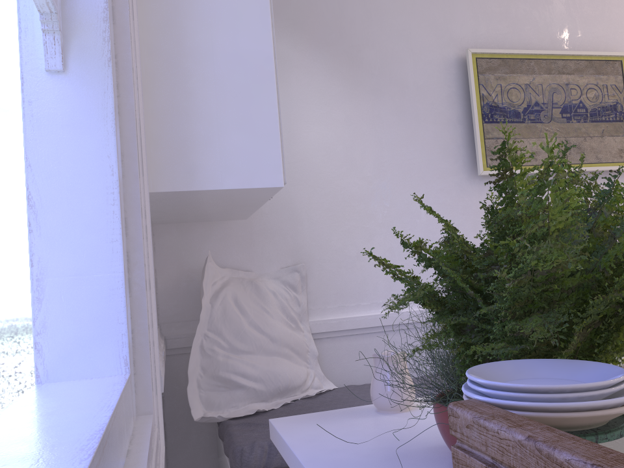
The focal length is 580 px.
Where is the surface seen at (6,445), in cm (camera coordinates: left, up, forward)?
(36, -25, 69)

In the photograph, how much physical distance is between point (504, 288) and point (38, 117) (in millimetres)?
1006

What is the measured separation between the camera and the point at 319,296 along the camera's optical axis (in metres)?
2.61

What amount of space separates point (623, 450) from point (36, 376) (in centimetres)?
104

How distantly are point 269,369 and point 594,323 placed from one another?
172 centimetres

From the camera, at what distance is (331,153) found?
268 centimetres

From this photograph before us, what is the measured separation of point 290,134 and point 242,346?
0.99 meters

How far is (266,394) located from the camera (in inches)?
87.4

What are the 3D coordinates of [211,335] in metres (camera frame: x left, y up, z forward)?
(0.39, -0.39, 2.24)

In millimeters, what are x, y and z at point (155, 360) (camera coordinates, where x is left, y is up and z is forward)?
(379, -305, 1394)

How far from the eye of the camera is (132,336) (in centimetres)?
131

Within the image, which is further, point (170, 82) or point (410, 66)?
point (410, 66)

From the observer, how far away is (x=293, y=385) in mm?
2292

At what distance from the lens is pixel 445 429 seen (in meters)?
1.03

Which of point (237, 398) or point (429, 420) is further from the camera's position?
point (237, 398)

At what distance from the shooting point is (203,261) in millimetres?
2499

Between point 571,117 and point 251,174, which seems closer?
point 251,174

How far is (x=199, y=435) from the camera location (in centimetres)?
243

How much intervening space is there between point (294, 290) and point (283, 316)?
147 millimetres

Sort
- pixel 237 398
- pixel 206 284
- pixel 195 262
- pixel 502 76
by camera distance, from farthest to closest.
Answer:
pixel 502 76, pixel 195 262, pixel 206 284, pixel 237 398

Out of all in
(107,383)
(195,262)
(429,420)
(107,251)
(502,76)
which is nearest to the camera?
(107,383)

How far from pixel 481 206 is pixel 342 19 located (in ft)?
7.19

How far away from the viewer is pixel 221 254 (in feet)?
8.26
